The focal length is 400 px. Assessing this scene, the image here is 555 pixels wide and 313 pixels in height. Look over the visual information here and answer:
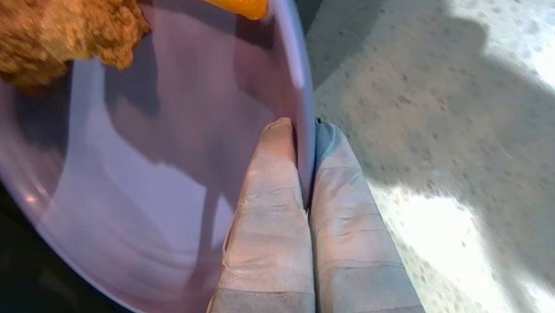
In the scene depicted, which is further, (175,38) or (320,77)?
(320,77)

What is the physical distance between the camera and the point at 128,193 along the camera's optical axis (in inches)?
7.76

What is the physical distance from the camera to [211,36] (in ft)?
0.481

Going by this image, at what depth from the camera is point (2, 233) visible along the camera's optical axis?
10.39 inches

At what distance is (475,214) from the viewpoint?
196 millimetres

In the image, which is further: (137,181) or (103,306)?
(103,306)

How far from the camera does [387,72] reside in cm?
18.7

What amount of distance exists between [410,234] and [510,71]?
0.092 metres

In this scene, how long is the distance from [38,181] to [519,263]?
0.241 m

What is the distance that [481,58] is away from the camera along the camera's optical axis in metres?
0.170

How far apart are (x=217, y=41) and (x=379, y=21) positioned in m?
0.077

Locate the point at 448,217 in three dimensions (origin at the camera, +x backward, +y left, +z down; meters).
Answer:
(-0.202, -0.084, 0.030)

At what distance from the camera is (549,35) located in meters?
0.159

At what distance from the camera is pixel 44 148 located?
197 mm

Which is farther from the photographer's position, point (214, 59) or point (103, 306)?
point (103, 306)

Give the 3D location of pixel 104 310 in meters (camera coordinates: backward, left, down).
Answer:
(-0.272, 0.120, 0.106)

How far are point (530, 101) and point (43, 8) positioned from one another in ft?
0.628

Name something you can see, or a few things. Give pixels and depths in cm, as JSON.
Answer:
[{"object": "plate", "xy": [159, 179], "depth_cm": 19.1}]
